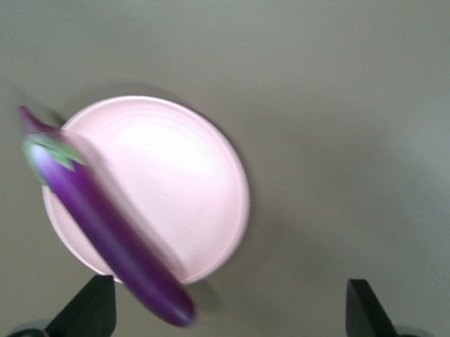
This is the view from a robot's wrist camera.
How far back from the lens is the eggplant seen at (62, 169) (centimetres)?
33.7 centimetres
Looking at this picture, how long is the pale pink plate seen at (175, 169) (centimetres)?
18.4 centimetres
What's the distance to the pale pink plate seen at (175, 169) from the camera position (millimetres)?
390 millimetres
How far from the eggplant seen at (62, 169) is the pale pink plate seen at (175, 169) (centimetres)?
10.1 centimetres
